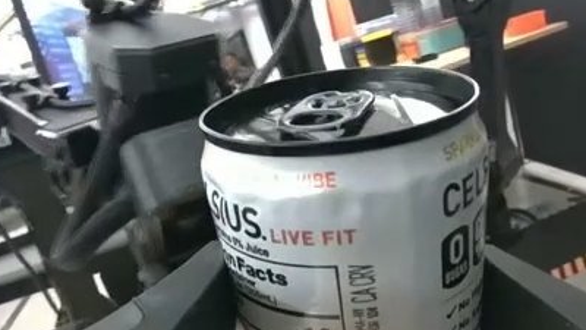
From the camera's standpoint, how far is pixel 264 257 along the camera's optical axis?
0.082 meters

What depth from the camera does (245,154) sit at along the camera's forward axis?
0.081m

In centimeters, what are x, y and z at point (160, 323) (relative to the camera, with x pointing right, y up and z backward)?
(-1.9, -2.3, -6.7)

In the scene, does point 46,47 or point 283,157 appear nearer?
point 283,157

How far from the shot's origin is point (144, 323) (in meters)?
0.067

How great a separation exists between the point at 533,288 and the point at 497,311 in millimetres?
12

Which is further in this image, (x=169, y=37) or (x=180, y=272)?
(x=169, y=37)

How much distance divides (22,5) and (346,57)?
230.6cm

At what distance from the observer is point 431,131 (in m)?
0.076

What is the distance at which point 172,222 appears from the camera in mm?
183

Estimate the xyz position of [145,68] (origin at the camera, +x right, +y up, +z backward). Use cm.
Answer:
(-6.2, 4.1, -20.5)

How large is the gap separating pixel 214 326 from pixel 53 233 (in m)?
0.511

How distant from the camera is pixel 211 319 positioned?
3.29 inches

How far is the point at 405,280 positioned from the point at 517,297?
0.069 feet

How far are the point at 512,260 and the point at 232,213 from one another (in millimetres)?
55

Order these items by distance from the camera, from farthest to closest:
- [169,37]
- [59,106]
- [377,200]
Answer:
1. [59,106]
2. [169,37]
3. [377,200]

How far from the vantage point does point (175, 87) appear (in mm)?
216

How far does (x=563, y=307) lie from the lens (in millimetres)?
71

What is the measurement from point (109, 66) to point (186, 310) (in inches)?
6.37

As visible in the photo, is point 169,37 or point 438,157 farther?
point 169,37

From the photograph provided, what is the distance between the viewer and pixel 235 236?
0.281ft

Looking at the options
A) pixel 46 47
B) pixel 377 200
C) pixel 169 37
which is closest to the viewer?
pixel 377 200

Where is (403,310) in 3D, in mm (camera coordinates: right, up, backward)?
(19, -25, -81)
